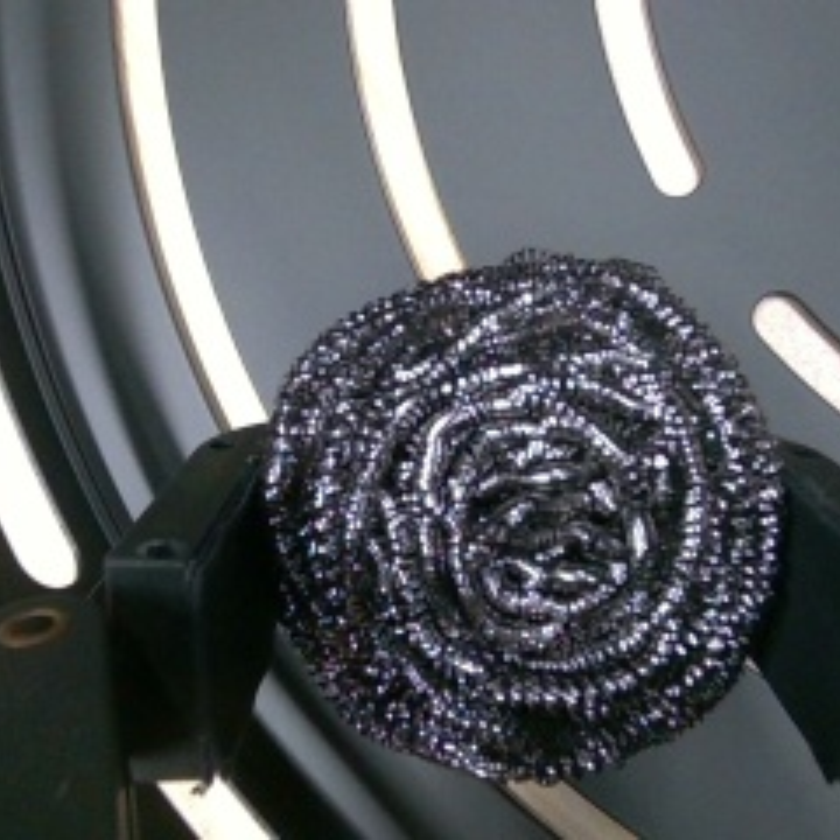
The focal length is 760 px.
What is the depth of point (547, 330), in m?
0.07
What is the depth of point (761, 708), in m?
0.12
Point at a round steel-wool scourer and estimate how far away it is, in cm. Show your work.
Position in the image: (526, 488)
Edge pixels: (449, 276), (601, 764)
Size in the image = √((601 - 449)² + (764 - 276)²) = 511 px
Actual size ≈ 4.6 cm
Depth = focal length × actual size / size in the image = 760 × 4.6 / 511 = 6.8 cm
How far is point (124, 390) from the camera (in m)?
0.13
